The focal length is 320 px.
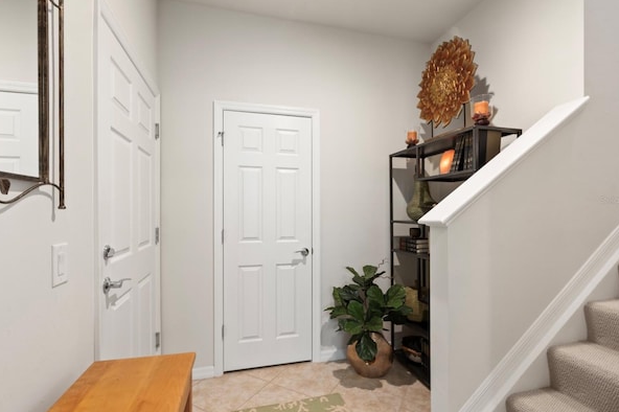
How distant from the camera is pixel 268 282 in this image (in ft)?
8.48

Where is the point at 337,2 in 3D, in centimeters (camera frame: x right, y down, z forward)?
(21, -156, 241)

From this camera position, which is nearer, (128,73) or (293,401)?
(128,73)

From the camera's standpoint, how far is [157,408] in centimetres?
85

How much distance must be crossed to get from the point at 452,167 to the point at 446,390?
4.61 ft

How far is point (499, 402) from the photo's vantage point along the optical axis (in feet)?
4.76

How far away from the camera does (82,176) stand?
45.1 inches

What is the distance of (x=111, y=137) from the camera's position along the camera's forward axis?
4.63 ft

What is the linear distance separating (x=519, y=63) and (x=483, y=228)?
145cm

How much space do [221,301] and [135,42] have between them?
1829 millimetres

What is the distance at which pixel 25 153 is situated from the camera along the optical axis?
2.62 feet

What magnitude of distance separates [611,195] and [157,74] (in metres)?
2.92

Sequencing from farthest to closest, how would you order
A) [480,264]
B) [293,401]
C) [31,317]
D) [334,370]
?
[334,370] → [293,401] → [480,264] → [31,317]

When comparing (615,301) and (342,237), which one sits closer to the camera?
(615,301)

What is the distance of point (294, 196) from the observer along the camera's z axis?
2636 millimetres

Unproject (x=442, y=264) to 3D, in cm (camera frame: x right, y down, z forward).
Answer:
(58, 25, 141)

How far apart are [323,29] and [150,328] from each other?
268 cm

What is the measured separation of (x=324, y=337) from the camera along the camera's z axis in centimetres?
271

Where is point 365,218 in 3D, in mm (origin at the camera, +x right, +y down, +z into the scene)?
(496, 104, 2838)

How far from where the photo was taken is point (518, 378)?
1477mm

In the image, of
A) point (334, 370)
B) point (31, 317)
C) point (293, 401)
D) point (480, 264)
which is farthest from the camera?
point (334, 370)

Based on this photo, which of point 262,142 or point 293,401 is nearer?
point 293,401

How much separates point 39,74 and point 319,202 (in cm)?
203
